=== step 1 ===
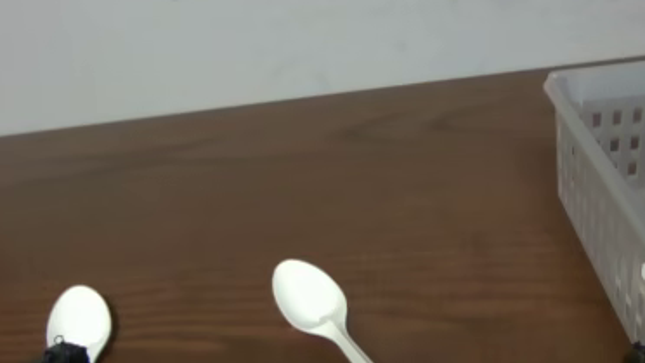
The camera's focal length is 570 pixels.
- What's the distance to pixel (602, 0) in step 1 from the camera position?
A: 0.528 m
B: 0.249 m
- A
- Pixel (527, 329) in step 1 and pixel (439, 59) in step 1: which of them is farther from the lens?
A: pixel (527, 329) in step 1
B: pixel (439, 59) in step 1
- B
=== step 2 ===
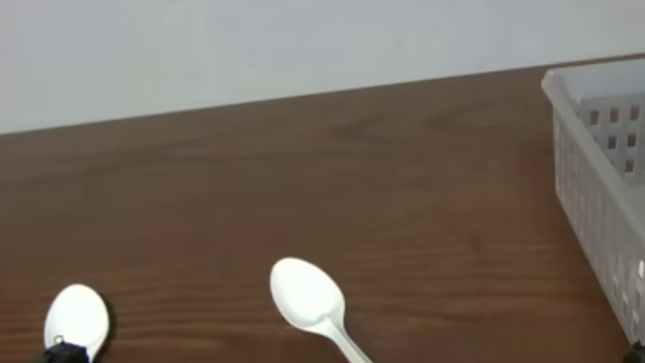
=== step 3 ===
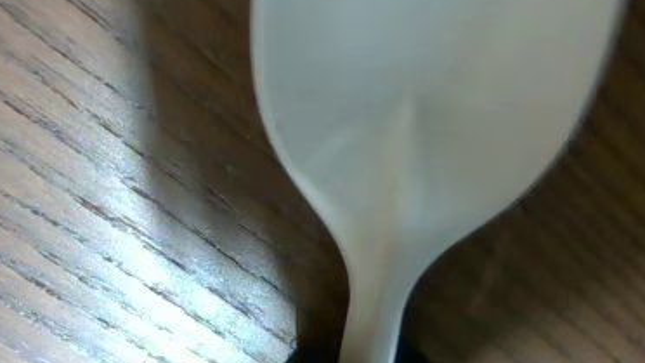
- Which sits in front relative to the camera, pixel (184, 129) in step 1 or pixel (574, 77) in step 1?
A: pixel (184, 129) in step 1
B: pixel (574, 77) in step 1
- B
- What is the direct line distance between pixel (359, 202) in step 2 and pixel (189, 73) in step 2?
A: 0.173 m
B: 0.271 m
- B
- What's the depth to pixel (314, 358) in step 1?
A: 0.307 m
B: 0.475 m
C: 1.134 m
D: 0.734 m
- A
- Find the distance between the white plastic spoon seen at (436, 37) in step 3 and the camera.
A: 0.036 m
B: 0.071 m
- B
